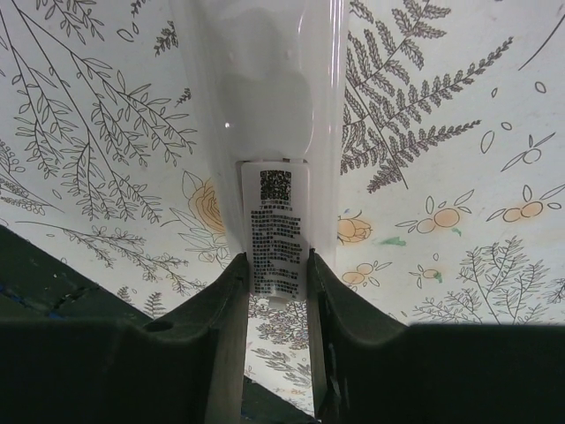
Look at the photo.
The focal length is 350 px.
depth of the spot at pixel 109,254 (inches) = 7.5
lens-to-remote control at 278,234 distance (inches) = 5.1
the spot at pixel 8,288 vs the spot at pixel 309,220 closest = spot at pixel 309,220
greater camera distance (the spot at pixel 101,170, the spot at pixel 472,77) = spot at pixel 101,170
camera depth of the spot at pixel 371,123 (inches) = 5.1
